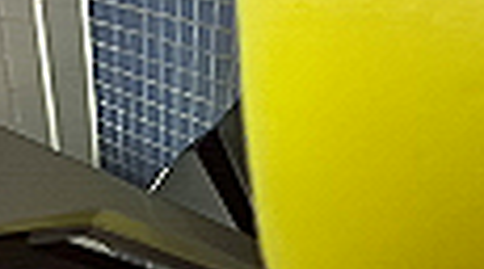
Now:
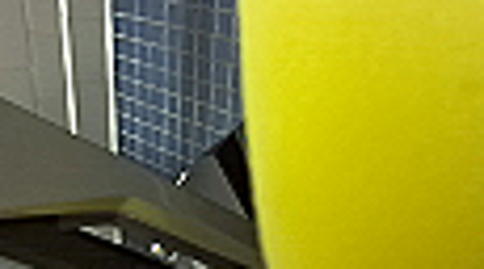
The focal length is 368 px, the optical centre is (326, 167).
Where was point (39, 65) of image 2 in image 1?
[13, 52]
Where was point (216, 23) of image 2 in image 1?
[196, 9]
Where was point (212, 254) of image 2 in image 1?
[189, 262]
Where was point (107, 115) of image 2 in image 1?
[85, 101]
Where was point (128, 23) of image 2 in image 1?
[105, 8]
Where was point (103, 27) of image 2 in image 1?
[78, 12]
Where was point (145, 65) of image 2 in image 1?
[124, 52]
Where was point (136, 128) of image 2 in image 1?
[118, 117]
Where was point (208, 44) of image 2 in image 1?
[190, 31]
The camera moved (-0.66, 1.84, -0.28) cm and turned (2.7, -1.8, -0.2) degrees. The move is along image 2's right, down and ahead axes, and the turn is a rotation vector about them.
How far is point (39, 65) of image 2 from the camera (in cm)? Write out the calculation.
In image 1: (13, 52)
Lens distortion: small
With the camera's turn undone = (13, 52) rotated by (-2.7, 1.8, 0.2) degrees = (37, 72)
Shift in y = 72 - 65 = 7 px, too small to triangulate
Depth ~ 87.9 cm
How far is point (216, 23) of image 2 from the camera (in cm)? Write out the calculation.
In image 1: (196, 9)
Lens distortion: small
With the camera's turn undone = (196, 9) rotated by (-2.7, 1.8, 0.2) degrees = (212, 30)
Shift in y = 30 - 23 = 7 px, too small to triangulate
Depth ~ 78.0 cm
